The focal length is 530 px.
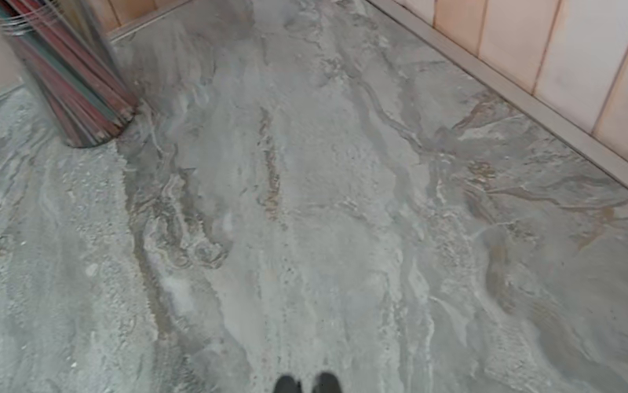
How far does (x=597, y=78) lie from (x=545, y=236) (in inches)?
5.60

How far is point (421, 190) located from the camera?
0.444 meters

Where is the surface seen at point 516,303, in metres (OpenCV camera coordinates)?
(0.140, 0.066, 0.386)

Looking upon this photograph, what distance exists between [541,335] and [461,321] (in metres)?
0.051

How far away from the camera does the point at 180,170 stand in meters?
0.487

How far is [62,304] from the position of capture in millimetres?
428

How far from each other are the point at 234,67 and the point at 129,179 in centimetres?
15.6

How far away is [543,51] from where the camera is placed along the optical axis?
1.557ft

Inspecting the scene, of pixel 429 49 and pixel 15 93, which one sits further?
pixel 15 93

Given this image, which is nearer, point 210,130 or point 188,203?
point 188,203

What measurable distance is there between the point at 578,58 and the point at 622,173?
0.096m

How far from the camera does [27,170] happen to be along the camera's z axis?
1.674ft

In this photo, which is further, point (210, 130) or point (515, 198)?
point (210, 130)

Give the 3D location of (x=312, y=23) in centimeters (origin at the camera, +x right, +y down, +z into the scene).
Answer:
(-0.4, -18.7, 58.0)

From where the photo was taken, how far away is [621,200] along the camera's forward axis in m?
0.417

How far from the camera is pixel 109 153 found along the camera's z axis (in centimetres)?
50.9

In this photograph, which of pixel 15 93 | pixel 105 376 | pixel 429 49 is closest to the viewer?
pixel 105 376

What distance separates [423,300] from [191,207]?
0.206m

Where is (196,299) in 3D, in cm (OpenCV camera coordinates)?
(-9.0, 7.0, 41.7)

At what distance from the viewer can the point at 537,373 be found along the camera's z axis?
36.2cm

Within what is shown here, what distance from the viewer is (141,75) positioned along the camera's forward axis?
1.855 ft

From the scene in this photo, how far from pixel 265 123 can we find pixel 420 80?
0.157 meters

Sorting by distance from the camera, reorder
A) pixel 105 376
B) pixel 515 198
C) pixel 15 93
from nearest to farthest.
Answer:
pixel 105 376, pixel 515 198, pixel 15 93
